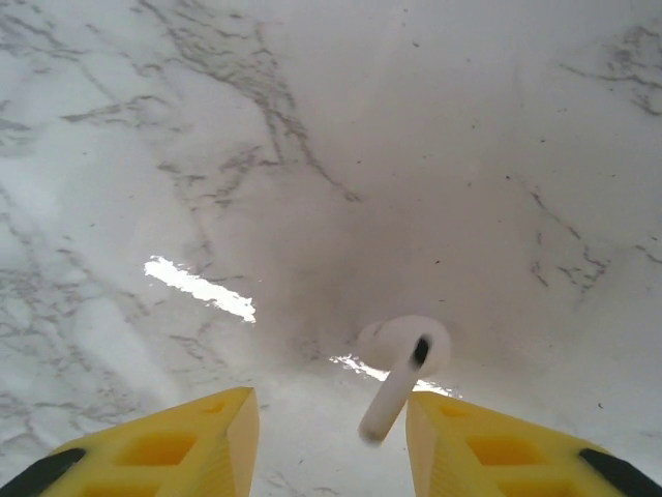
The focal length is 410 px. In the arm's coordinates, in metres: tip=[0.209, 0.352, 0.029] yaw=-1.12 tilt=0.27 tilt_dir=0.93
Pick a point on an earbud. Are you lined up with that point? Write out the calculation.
Earbud: at (405, 353)
Spot straight below the gripper: (342, 363)
Offset right in the picture ≈ 0.017 m
Offset up in the picture ≈ 0.004 m
Picture right, in the arm's axes = (cos(yaw), sin(yaw)) = (cos(-1.12), sin(-1.12)) = (0.436, -0.900)
Picture up, in the arm's axes = (-sin(yaw), cos(yaw)) = (0.900, 0.436)
Move = offset right · picture right + offset up · picture up = 0.017 · (0.436, -0.900) + 0.004 · (0.900, 0.436) = (0.011, -0.014) m
Target = tip + move = (0.209, 0.352) + (0.011, -0.014) = (0.220, 0.338) m
Length of the move = √(0.011² + (-0.014)²) = 0.018 m
Lined up (within 0.02 m)? 0.018 < 0.02, so yes
